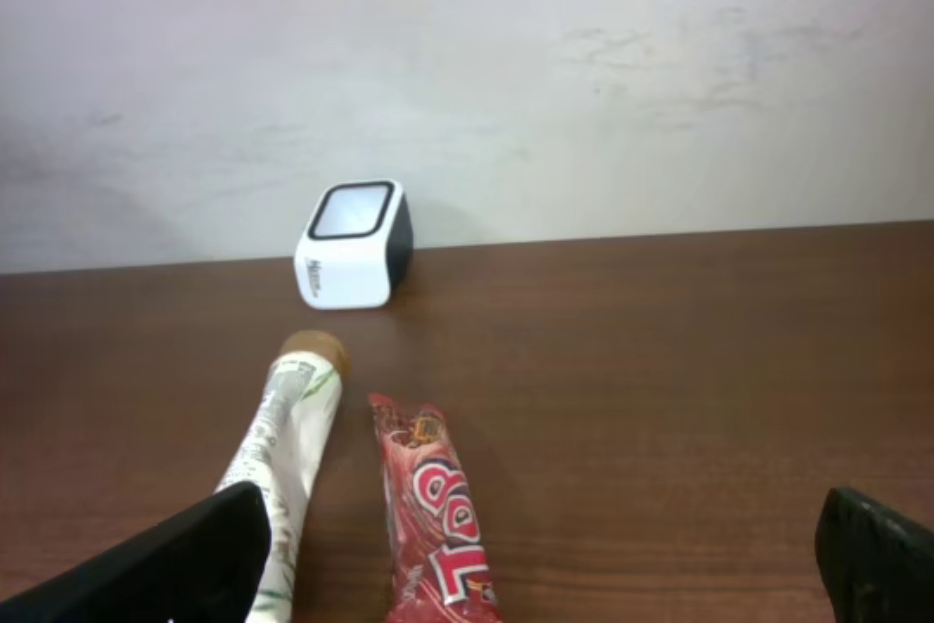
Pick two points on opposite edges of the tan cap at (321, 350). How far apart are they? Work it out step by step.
Actual span ≈ 4.3 cm
Opposite edges: (291, 338), (348, 362)
Span in pixels = √((348 - 291)² + (362 - 338)²) = 62 px
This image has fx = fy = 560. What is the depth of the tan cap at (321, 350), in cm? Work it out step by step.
Depth = focal length × actual span / span in pixels = 560 × 4.3 / 62 = 38.8 cm
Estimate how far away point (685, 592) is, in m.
0.26
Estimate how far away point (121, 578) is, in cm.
6.3
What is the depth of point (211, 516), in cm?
8.0
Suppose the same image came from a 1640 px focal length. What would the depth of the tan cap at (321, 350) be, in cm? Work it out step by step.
Depth = focal length × actual span / span in pixels = 1640 × 4.3 / 62 = 113.7 cm
